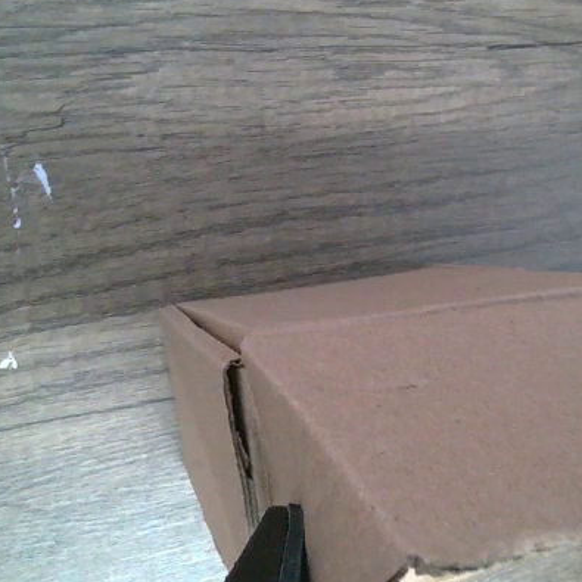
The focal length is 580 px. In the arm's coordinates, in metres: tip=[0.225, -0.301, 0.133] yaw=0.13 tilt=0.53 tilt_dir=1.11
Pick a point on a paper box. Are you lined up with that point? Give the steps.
Paper box: pixel (453, 417)
Spot straight below the gripper: (205, 423)
Error right in the image ≈ 0.017 m
Error up in the image ≈ 0.021 m
Image right, in the arm's axes = (cos(yaw), sin(yaw)) = (cos(0.13), sin(0.13)) = (0.992, 0.130)
Image up, in the arm's axes = (-sin(yaw), cos(yaw)) = (-0.130, 0.992)
Move = error right × image right + error up × image up = 0.017 × (0.992, 0.130) + 0.021 × (-0.130, 0.992) = (0.014, 0.023) m
Goal = tip + move = (0.225, -0.301) + (0.014, 0.023) = (0.239, -0.278) m
Length of the move = √(0.014² + 0.023²) = 0.027 m
Lined up (within 0.02 m)? 0.027 ≥ 0.02, so no
